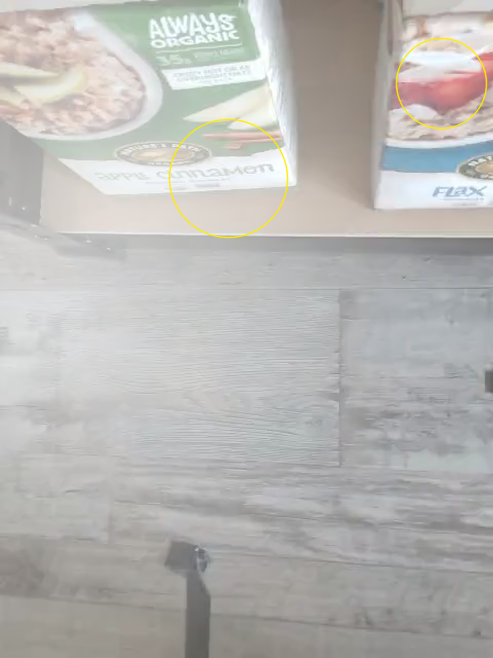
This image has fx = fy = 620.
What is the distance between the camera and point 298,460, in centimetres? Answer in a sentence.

Relative to the camera, point 298,460 sits at a depth of 47.0 cm.

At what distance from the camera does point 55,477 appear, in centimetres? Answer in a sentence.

Point 55,477 appears at a camera distance of 51.1 cm.

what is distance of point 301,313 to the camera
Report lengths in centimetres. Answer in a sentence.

Point 301,313 sits 47.6 cm from the camera.

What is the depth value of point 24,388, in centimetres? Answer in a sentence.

The distance from the camera to point 24,388 is 52.4 cm.

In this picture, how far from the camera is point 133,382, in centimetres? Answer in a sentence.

Point 133,382 is at a depth of 50.2 cm.

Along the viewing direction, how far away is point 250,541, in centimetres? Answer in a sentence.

The estimated depth of point 250,541 from the camera is 47.4 cm.

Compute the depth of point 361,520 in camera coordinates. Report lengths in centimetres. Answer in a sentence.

From the viewpoint of this photo, point 361,520 is 46.1 cm away.

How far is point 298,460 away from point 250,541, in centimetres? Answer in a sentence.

From point 298,460 to point 250,541 it is 7.3 cm.

